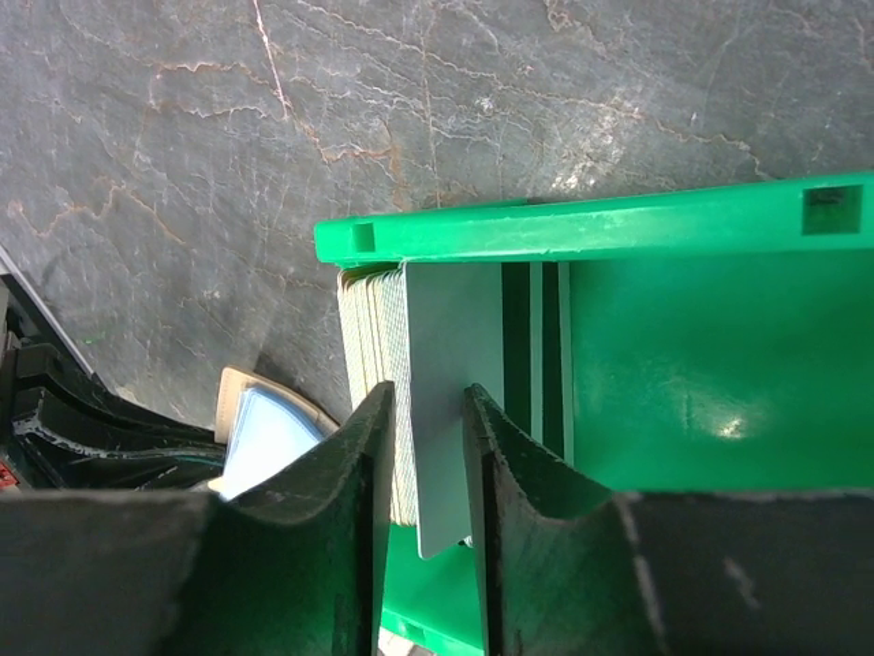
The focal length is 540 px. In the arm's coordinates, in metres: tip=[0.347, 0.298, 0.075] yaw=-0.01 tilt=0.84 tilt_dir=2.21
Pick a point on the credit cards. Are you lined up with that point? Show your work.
Credit cards: pixel (444, 342)
Where the gripper would land if lowered vertically: (427, 393)
Gap right in the image ≈ 0.004 m
Gap up in the image ≈ 0.015 m
Image right, in the arm's axes = (cos(yaw), sin(yaw)) = (cos(-0.01), sin(-0.01)) = (1.000, -0.010)
Image up, in the arm's axes = (-sin(yaw), cos(yaw)) = (0.010, 1.000)
Move = gap right × image right + gap up × image up = 0.004 × (1.000, -0.010) + 0.015 × (0.010, 1.000) = (0.004, 0.015) m
Target = tip + move = (0.347, 0.298) + (0.004, 0.015) = (0.351, 0.313) m
Distance to move = √(0.004² + 0.015²) = 0.016 m
Lined up (within 0.02 m)? 0.016 < 0.02, so yes
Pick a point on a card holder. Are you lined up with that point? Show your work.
Card holder: pixel (260, 410)
Where the gripper would land if lowered vertically: (427, 393)
Gap right in the image ≈ -0.140 m
Gap up in the image ≈ -0.055 m
Image right, in the arm's axes = (cos(yaw), sin(yaw)) = (cos(-0.01), sin(-0.01)) = (1.000, -0.010)
Image up, in the arm's axes = (-sin(yaw), cos(yaw)) = (0.010, 1.000)
Move = gap right × image right + gap up × image up = -0.140 × (1.000, -0.010) + (-0.055) × (0.010, 1.000) = (-0.141, -0.054) m
Target = tip + move = (0.347, 0.298) + (-0.141, -0.054) = (0.206, 0.244) m
Distance to move = √((-0.141)² + (-0.054)²) = 0.151 m
Lined up (within 0.02 m)? 0.151 ≥ 0.02, so no
